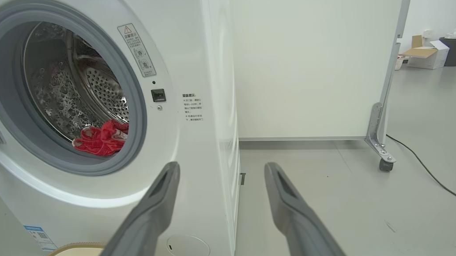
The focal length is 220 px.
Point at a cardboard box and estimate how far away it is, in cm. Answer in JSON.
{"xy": [428, 57], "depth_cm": 198.9}
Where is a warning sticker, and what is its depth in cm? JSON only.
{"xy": [128, 31], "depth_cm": 30.6}
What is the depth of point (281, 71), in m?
0.816
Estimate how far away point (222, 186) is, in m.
0.403
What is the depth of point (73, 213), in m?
0.500
